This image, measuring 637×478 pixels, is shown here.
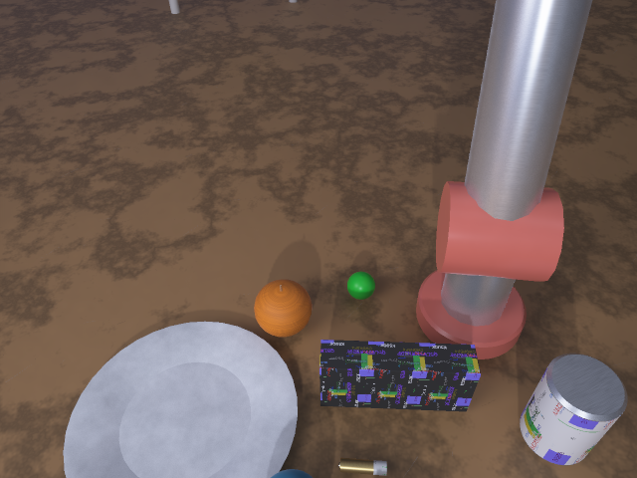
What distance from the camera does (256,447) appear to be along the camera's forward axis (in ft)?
1.78

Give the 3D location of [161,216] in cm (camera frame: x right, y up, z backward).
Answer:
(-27.0, 3.9, -84.4)

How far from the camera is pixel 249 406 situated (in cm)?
58.3

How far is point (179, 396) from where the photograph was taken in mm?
595

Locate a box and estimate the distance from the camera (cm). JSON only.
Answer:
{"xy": [397, 374], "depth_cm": 52.9}

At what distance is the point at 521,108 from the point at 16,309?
0.70 metres

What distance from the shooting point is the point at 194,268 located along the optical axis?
29.68 inches

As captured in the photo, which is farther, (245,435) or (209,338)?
(209,338)

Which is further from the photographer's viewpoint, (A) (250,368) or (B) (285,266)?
(B) (285,266)

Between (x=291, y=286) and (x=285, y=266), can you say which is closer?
(x=291, y=286)

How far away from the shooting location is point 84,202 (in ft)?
2.87

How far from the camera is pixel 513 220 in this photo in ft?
1.68

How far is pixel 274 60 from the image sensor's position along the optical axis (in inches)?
50.77

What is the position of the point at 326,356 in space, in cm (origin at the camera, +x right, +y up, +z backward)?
(0.9, -12.9, -54.0)

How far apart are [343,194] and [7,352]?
1.837 feet

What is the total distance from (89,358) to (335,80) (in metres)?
0.85

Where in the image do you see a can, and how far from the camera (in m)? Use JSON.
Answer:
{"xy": [572, 408], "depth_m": 0.464}

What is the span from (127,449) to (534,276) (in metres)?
0.49

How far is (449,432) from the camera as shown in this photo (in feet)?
1.84
